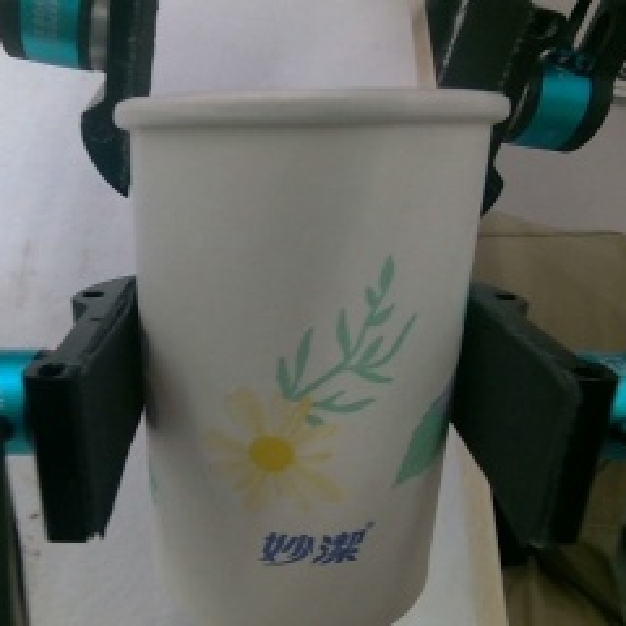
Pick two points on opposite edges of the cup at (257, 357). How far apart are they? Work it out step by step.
Actual span ≈ 4.4 cm
Endpoints: (144, 357), (457, 357)
Span in pixels = 457 - 144 = 313 px
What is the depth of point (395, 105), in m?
0.060
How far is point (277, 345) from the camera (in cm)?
6.9
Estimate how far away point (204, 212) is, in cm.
6.7
